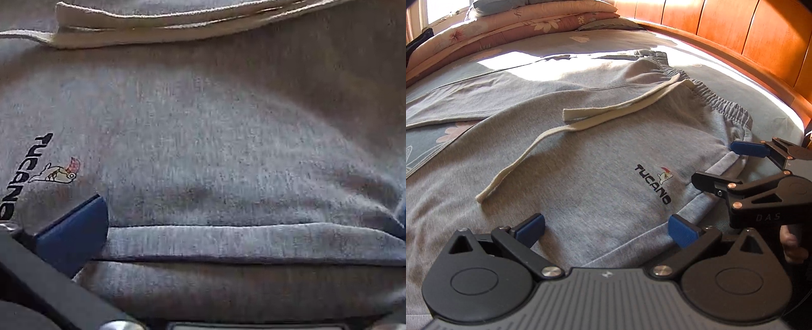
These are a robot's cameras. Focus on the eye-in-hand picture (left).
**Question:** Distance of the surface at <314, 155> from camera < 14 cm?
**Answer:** no

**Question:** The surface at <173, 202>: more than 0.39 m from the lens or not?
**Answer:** no

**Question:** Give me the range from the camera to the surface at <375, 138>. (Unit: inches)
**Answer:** 7.3 in

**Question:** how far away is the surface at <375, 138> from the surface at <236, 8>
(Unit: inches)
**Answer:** 4.2 in

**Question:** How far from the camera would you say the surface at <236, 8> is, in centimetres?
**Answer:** 23.7 cm

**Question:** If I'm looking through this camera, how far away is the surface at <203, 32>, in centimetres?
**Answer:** 24.0 cm

